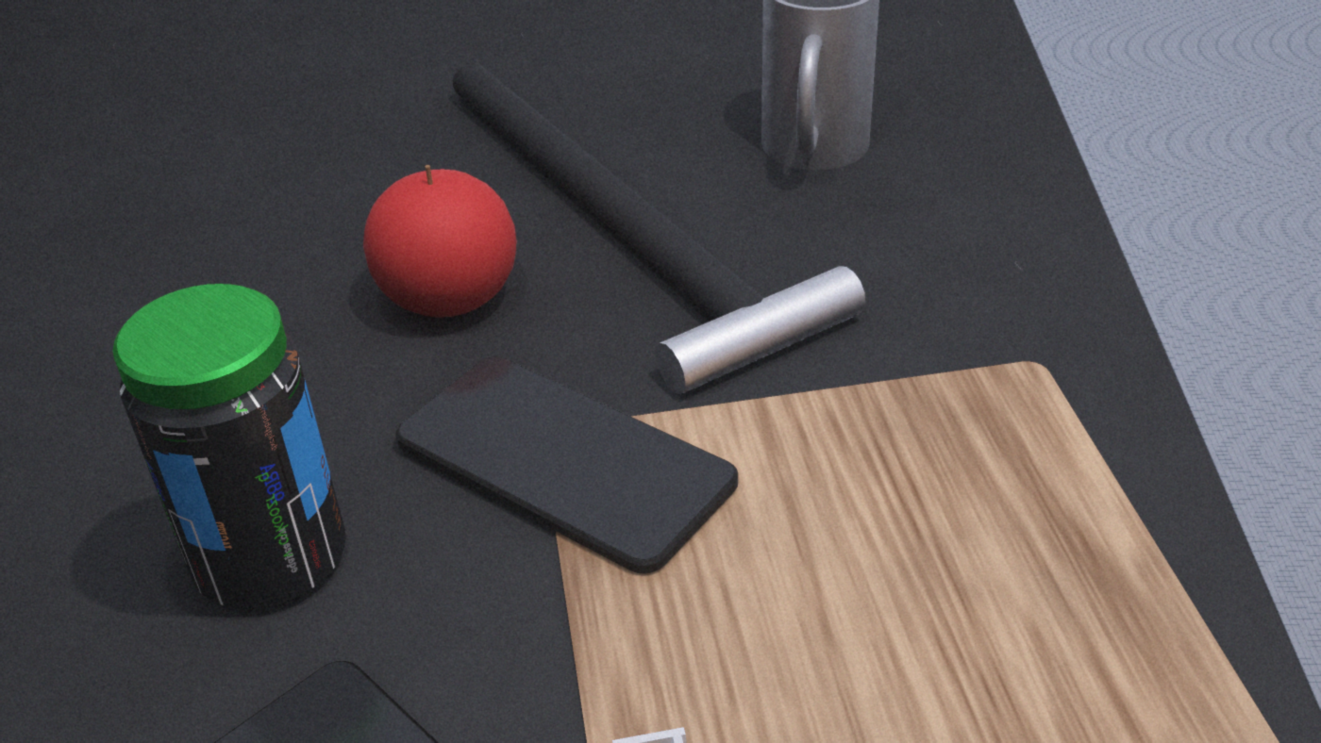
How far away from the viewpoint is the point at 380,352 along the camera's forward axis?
0.692 m

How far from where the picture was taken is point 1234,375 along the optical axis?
1969 millimetres

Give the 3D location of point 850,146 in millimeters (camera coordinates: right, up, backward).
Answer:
(114, 135, -809)

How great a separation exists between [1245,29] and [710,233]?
8.072 feet

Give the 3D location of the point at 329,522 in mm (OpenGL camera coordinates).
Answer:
(-137, -63, -560)

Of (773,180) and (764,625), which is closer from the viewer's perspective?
(764,625)

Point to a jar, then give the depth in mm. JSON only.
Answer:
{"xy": [231, 443], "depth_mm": 500}

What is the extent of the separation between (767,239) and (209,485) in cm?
35.9

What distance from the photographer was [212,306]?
1.686ft

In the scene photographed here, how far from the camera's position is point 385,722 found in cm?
50.5

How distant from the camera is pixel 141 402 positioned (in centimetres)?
49.7

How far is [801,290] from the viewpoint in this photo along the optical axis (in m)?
0.675

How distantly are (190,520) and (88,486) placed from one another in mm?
128

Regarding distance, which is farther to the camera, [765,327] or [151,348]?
[765,327]

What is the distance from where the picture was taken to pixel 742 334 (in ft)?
2.147

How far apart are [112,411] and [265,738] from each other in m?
0.235

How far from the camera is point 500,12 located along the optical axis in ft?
3.285

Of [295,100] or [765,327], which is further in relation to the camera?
[295,100]
